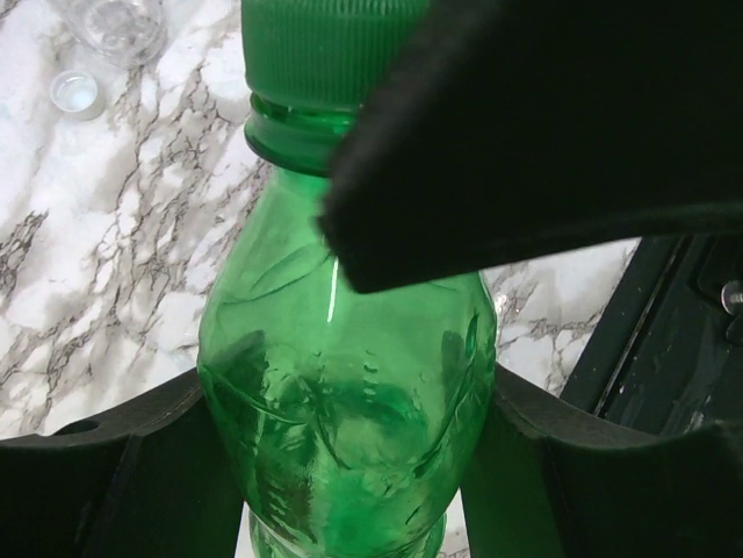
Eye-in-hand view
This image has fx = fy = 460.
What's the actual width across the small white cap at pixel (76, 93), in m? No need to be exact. ~0.04 metres.
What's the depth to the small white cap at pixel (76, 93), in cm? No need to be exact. ~32 centimetres.
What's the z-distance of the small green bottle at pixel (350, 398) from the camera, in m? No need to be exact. ~0.07 metres.
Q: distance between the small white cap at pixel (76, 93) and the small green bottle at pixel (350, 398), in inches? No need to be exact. ~14 inches.
